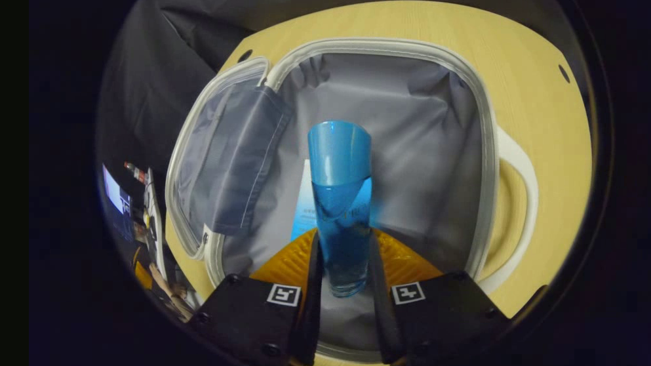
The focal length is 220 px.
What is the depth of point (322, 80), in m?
0.253
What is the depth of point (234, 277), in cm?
7.5
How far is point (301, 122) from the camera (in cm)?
25.4
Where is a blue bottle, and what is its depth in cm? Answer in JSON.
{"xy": [339, 138], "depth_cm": 11.8}
